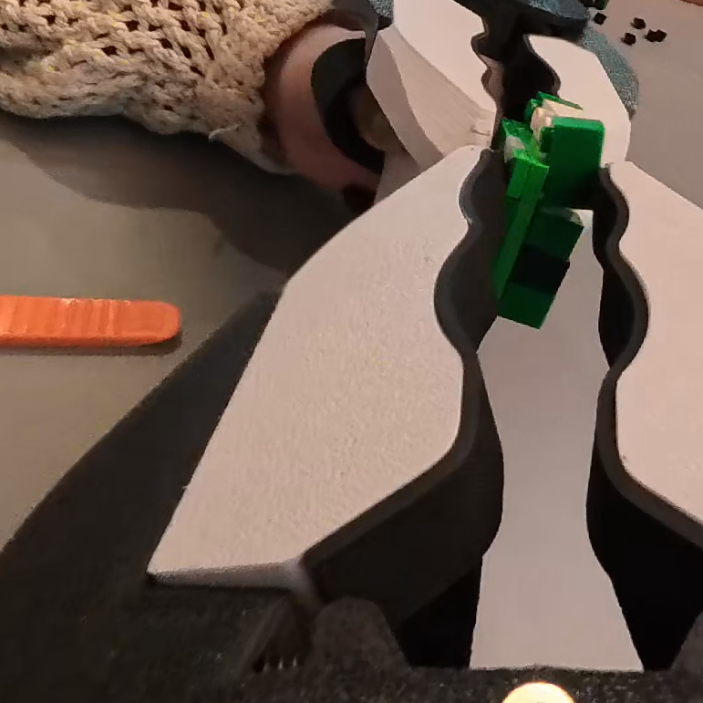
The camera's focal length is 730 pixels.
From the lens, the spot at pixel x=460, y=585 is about 0.228 m away.
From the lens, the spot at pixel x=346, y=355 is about 0.089 m away.
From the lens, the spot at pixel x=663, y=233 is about 0.096 m away.
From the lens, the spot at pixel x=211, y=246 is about 0.289 m away.
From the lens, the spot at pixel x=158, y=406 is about 0.088 m away.
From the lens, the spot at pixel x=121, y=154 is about 0.310 m away.
